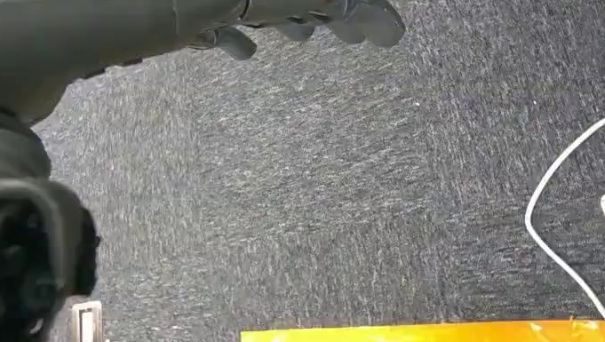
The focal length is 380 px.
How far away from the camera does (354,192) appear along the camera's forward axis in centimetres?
52.6

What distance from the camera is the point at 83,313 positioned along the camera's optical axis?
85.3 cm

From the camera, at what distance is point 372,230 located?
0.510 meters

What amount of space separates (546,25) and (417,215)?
0.276 m

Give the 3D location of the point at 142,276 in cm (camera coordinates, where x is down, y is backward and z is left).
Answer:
(20.7, -75.5, 31.3)

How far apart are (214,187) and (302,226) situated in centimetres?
19.0

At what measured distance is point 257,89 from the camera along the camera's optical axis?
2.067 feet

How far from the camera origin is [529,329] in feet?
1.342

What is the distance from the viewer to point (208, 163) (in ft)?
2.218

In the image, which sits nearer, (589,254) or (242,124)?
(589,254)

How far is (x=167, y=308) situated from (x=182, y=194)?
21.5 cm

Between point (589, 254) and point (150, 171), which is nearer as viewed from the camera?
point (589, 254)

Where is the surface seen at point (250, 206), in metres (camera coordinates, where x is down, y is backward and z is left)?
(0.057, -0.619, 0.083)

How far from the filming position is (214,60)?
68.4cm

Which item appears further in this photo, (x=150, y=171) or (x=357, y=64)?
(x=150, y=171)

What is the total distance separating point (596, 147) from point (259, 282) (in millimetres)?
480

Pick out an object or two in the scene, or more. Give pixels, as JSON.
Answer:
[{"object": "white cable", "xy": [529, 214]}]

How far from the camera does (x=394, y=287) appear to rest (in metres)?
0.489
